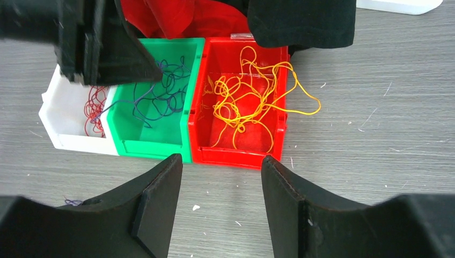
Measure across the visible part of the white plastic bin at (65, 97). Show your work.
True size ≈ 14.2 cm
Edges: (54, 73), (92, 152)
Apparent size = √((92 - 54)² + (152 - 73)²) = 88 px
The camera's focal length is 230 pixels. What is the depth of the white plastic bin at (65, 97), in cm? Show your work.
Distance = focal length · true size / apparent size = 230 · 14.2 / 88 = 37.1 cm
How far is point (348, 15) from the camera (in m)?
0.22
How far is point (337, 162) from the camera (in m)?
0.32
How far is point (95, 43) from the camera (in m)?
0.20
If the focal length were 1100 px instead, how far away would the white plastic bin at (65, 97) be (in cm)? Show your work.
Distance = focal length · true size / apparent size = 1100 · 14.2 / 88 = 177.5 cm
